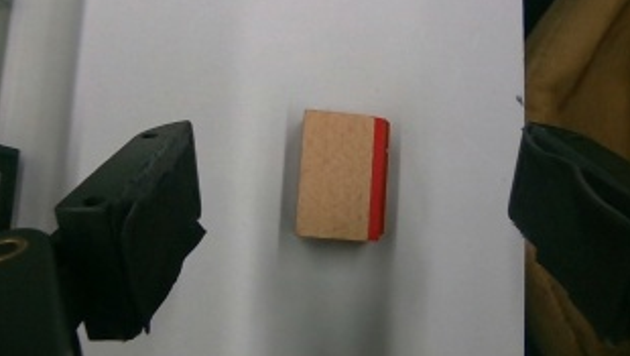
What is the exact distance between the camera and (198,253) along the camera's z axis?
0.132 metres

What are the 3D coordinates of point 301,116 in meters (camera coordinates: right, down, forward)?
(-0.004, -0.019, 0.138)

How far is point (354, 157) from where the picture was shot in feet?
0.403

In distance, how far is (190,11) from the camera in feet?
0.456

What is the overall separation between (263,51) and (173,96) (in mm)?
31

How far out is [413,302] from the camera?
5.33 inches

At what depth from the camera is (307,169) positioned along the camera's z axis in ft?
0.401

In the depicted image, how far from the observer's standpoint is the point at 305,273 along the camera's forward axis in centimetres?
13.4

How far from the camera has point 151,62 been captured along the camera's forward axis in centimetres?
13.7

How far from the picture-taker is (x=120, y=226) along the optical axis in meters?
0.068

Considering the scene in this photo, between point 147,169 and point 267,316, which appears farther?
point 267,316

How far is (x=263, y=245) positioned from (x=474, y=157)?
2.85 inches

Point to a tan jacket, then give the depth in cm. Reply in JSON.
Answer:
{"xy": [626, 23], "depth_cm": 19.6}

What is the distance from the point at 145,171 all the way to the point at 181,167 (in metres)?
0.012

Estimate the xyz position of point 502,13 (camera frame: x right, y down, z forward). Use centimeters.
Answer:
(6.4, -5.6, 14.6)

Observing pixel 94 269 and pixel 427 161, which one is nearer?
pixel 94 269

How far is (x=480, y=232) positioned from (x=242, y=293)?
0.076 meters
